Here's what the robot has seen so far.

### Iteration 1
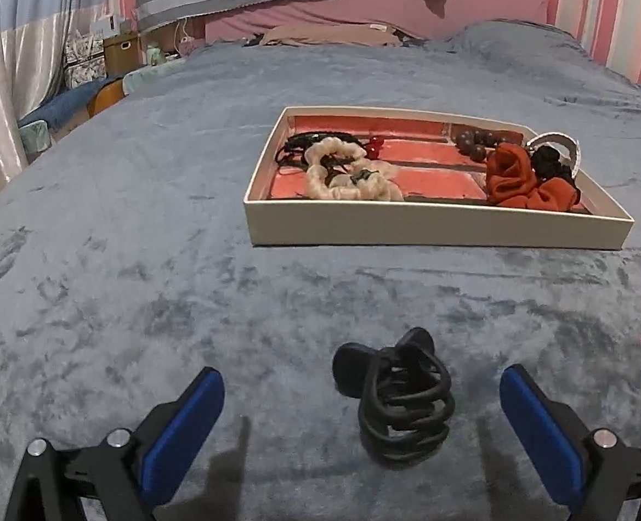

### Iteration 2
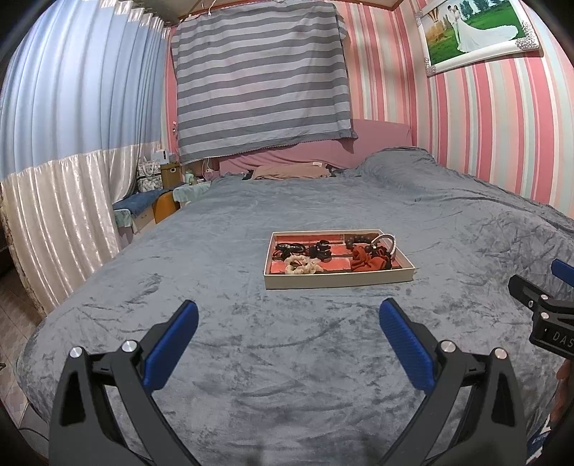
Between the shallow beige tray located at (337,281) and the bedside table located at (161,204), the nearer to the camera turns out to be the shallow beige tray.
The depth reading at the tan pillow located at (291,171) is 185 cm.
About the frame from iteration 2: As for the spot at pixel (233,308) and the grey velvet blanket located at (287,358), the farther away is the spot at pixel (233,308).
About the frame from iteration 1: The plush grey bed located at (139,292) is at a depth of 20 cm.
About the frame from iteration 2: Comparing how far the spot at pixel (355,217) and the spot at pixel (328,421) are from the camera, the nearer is the spot at pixel (328,421).
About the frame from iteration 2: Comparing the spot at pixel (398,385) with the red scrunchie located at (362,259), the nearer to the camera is the spot at pixel (398,385).
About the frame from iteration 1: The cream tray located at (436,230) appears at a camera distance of 22 cm.
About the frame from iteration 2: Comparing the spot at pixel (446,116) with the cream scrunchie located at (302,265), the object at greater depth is the spot at pixel (446,116).
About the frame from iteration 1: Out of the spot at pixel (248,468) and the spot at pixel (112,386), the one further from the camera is the spot at pixel (112,386).
